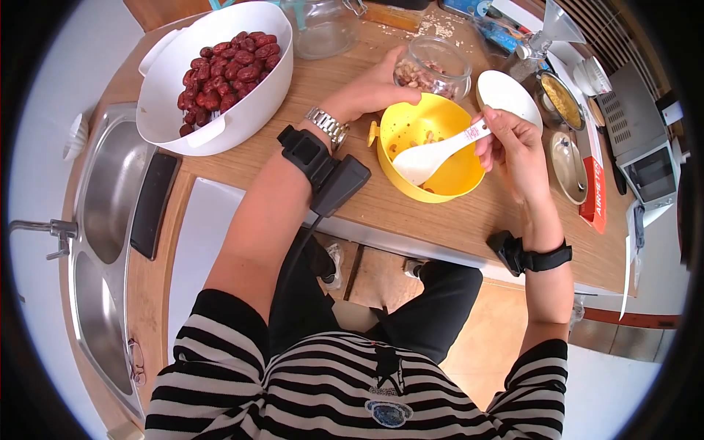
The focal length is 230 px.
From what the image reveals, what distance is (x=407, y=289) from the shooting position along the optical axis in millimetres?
976

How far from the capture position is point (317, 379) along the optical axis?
6.62 inches

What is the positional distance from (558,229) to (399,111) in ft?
0.786

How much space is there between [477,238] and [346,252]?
76.1 cm

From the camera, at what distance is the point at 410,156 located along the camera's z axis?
0.237 metres

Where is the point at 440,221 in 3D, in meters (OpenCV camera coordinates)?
(0.109, 0.010, 0.264)

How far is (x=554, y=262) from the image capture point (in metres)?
0.172

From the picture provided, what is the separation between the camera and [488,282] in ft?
3.559

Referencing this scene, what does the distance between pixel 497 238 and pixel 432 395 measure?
20.4cm

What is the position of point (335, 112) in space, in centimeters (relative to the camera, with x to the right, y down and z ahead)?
(-1.6, -10.1, 21.0)

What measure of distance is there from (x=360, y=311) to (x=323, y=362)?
0.385 m

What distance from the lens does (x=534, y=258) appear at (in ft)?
0.647

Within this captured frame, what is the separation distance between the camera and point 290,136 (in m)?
0.214

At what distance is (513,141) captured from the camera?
16.0cm

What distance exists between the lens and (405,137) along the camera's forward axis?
277 mm

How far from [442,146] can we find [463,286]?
16.61 inches

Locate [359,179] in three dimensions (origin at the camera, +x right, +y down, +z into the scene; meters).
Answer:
(0.008, -0.034, 0.229)

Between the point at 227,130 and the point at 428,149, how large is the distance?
211 mm
